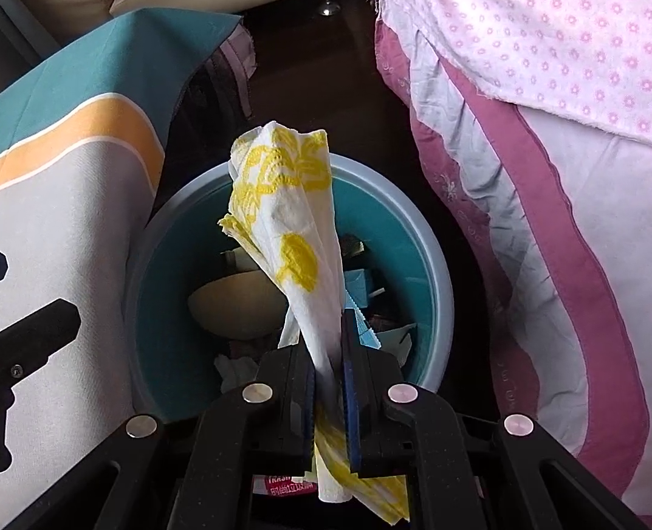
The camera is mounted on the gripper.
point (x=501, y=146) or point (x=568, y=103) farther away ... point (x=501, y=146)
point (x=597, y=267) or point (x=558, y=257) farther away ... point (x=558, y=257)
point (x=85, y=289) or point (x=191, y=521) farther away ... point (x=85, y=289)
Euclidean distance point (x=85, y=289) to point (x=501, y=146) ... 31 cm
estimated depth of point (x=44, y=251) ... 21 cm
